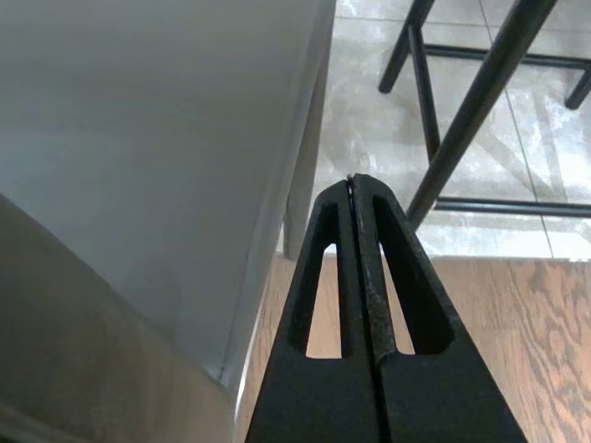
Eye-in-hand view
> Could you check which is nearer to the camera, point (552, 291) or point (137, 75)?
point (137, 75)
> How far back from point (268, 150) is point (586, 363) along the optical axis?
545 mm
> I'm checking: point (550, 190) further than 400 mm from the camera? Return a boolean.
true
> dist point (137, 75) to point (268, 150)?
87 mm
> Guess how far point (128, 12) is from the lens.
321 mm
